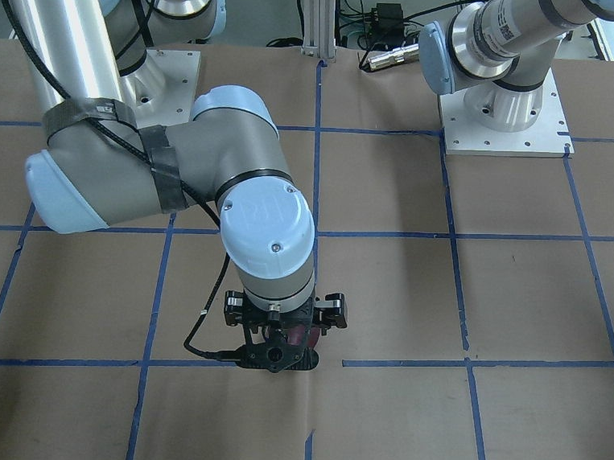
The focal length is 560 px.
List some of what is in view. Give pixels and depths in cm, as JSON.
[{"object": "aluminium frame post", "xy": [319, 2], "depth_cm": 108.9}]
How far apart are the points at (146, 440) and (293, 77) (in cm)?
76.1
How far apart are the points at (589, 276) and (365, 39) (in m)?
1.605
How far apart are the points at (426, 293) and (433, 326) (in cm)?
5.6
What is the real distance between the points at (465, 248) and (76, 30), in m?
0.668
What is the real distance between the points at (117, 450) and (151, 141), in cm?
47.9
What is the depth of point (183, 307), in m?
0.896
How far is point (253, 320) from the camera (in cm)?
58.6
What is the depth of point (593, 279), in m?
0.949
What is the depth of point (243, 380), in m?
0.834
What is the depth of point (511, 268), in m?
0.952
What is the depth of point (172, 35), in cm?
96.7
